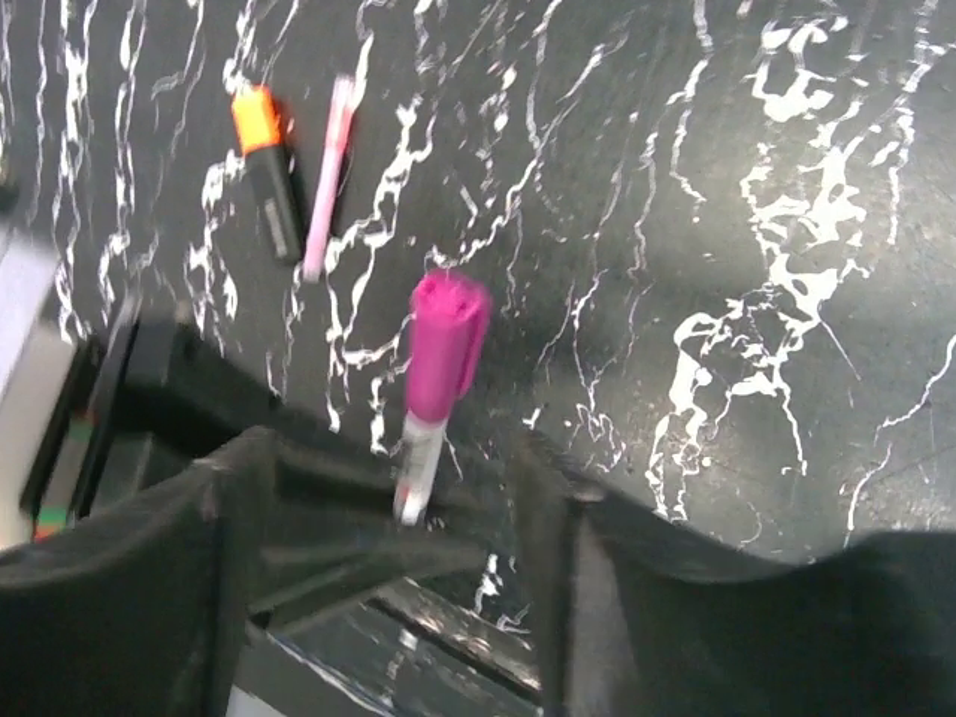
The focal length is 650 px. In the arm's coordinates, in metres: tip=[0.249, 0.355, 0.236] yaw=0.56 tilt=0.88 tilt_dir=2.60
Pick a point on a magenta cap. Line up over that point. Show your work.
Magenta cap: at (448, 298)
Going straight down, the gripper lands at: (603, 354)
Error right in the picture: about 0.021 m, after correcting for the viewing angle (in raw pixels, the point is left of the landing spot)
Error up in the picture: about 0.033 m
Picture right, in the arm's axes = (cos(yaw), sin(yaw)) = (cos(0.56), sin(0.56)) = (0.847, 0.531)
Picture up, in the arm's axes = (-sin(yaw), cos(yaw)) = (-0.531, 0.847)
Move = error right * picture right + error up * picture up = 0.021 * (0.847, 0.531) + 0.033 * (-0.531, 0.847) = (0.000, 0.039) m
New position = tip + move = (0.249, 0.355) + (0.000, 0.039) = (0.249, 0.394) m
Length of the move = sqrt(0.000^2 + 0.039^2) = 0.039 m
Already lined up (within 0.02 m)? 0.039 >= 0.02, so no
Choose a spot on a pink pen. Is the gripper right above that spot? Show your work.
Pink pen: at (342, 90)
Going straight down, the gripper lands at: (603, 354)
Error right in the picture: about -0.150 m
Error up in the picture: about 0.150 m
Picture right, in the arm's axes = (cos(yaw), sin(yaw)) = (cos(0.56), sin(0.56)) = (0.847, 0.531)
Picture up, in the arm's axes = (-sin(yaw), cos(yaw)) = (-0.531, 0.847)
Move = error right * picture right + error up * picture up = -0.150 * (0.847, 0.531) + 0.150 * (-0.531, 0.847) = (-0.207, 0.047) m
New position = tip + move = (0.249, 0.355) + (-0.207, 0.047) = (0.042, 0.402) m
Length of the move = sqrt((-0.207)^2 + 0.047^2) = 0.212 m
Lined up (within 0.02 m)? 0.212 >= 0.02, so no
